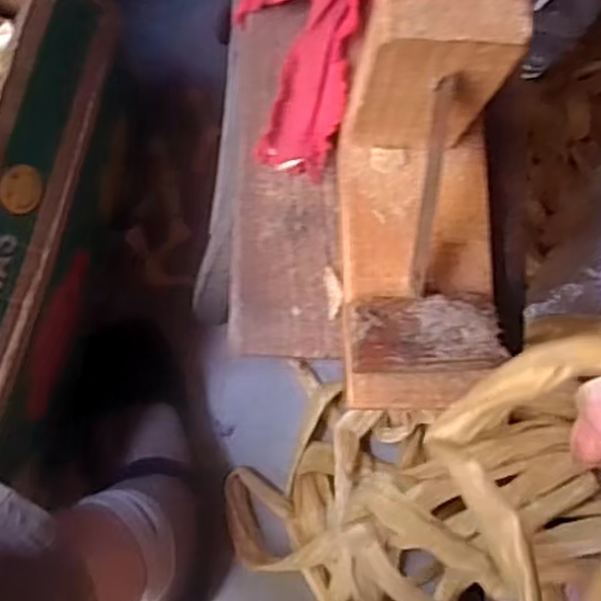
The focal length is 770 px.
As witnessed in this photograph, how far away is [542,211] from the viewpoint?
0.64m

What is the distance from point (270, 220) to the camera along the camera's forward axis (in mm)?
329

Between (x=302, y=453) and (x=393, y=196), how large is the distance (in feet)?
1.24

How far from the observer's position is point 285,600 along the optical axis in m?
0.65

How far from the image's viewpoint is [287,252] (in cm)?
32.8

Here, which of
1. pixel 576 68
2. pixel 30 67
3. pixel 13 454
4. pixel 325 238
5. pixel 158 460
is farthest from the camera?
pixel 576 68

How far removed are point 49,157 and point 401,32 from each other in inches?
11.68

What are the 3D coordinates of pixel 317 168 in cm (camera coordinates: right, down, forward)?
(0.7, -5.7, 32.8)

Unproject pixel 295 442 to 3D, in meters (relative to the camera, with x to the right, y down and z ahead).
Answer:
(-0.004, 0.117, 0.651)

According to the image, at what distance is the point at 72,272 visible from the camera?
0.51 metres

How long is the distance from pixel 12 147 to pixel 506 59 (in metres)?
0.30

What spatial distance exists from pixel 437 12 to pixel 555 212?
1.490ft

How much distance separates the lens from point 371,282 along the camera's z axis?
0.31m

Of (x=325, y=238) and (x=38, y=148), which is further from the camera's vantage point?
(x=38, y=148)

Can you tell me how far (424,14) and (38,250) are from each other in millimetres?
315

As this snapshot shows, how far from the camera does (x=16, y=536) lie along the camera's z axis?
16.55 inches

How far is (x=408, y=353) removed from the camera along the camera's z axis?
29.8cm

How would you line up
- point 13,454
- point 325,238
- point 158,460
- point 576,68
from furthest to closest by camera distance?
point 576,68 > point 158,460 > point 13,454 > point 325,238

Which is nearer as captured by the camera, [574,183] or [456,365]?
[456,365]

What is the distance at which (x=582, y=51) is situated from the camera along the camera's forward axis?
664 millimetres

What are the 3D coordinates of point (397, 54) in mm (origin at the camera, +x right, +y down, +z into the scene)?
(29, -74, 227)

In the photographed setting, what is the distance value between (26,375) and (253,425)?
229 millimetres
